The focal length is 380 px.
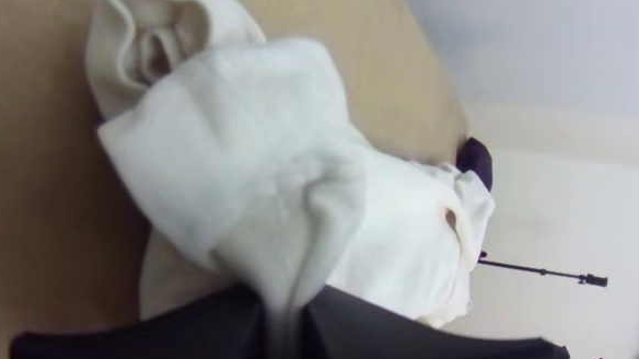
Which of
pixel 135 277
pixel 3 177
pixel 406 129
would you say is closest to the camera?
pixel 3 177

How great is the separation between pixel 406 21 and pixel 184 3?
30.9cm

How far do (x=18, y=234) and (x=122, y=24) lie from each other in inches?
2.43

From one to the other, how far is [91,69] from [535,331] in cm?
219.0

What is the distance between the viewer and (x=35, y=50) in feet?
0.240

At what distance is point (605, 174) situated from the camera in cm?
162.5

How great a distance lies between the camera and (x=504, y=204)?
6.106ft

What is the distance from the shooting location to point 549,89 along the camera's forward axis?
84.5cm

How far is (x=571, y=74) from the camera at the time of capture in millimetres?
710

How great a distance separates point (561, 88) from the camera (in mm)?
811

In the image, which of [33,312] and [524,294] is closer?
[33,312]

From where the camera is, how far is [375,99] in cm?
28.3

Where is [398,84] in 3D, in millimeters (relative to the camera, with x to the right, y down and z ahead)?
(73, -86, 332)

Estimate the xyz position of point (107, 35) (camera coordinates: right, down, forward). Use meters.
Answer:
(-0.054, -0.038, 0.081)

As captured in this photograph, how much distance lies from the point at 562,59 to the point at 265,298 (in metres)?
0.828

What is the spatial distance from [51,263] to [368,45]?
0.243 meters

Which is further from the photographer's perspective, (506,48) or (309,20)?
(506,48)

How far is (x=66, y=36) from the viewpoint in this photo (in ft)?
0.264

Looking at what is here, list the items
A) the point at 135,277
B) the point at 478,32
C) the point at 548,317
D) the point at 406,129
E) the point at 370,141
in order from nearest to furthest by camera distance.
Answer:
the point at 135,277 → the point at 370,141 → the point at 406,129 → the point at 478,32 → the point at 548,317

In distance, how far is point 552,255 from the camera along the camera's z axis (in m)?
1.720

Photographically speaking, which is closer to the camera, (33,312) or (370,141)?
(33,312)

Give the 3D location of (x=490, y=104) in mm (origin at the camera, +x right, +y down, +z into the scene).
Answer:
(550, -238, 1104)

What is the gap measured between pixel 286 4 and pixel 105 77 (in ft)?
0.365
